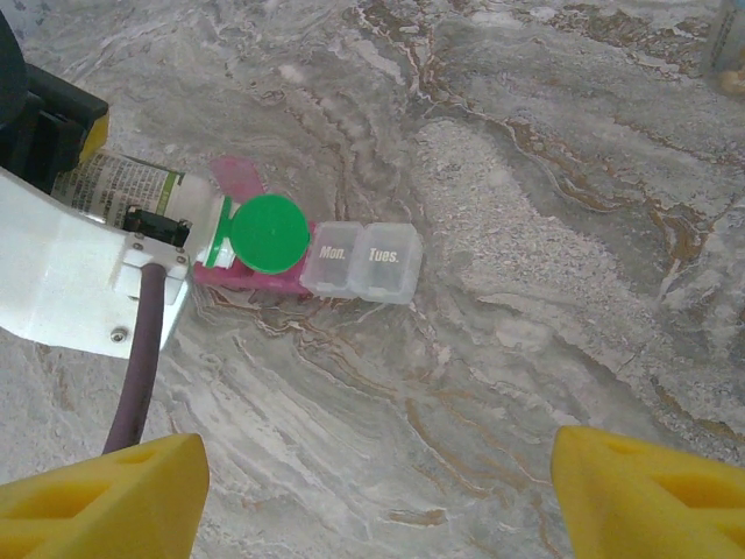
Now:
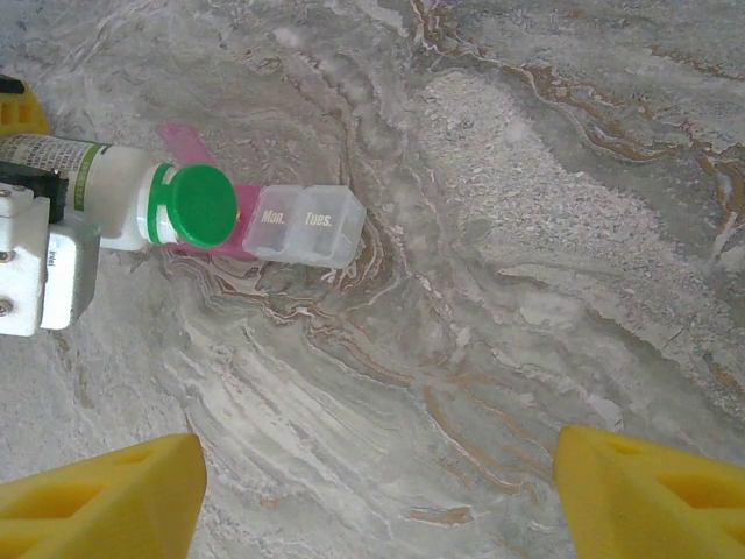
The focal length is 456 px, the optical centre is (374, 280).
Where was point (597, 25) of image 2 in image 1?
[570, 93]
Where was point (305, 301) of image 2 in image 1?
[297, 315]
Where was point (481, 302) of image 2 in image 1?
[461, 324]
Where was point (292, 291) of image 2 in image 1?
[285, 306]
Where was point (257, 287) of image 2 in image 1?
[251, 300]
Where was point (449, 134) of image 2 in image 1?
[439, 174]
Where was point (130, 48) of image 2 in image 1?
[135, 67]
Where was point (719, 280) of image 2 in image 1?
[665, 315]
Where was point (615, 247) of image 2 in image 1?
[579, 283]
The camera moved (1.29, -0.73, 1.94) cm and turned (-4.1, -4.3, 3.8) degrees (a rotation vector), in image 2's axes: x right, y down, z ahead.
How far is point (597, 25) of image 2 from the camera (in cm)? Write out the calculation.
In image 1: (570, 93)
Lens distortion: small
With the camera's turn undone = (570, 93) rotated by (4.1, 4.3, -3.8) degrees = (605, 31)
Disparity in x = 605 - 597 = 8 px, too small to triangulate
Estimated depth ≈ 22.7 cm
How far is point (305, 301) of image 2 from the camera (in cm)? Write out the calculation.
In image 1: (297, 315)
Lens distortion: small
With the camera's turn undone = (297, 315) rotated by (4.1, 4.3, -3.8) degrees = (333, 286)
Disparity in x = 333 - 305 = 28 px
Pixels from centre = 333 - 374 = -41 px
Depth = (focal length * move right - pixels from centre * move ahead) / disparity = (456 * 1.29 - (-41) * 1.94) / 28 = (588.24 - (-79.54)) / 28 = 667.78 / 28 = 23.8 cm
